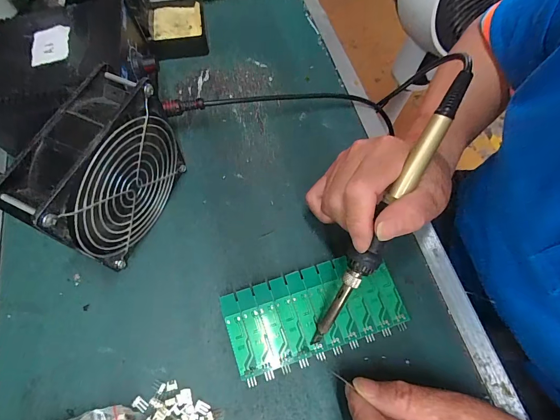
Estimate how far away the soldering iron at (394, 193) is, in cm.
22.9
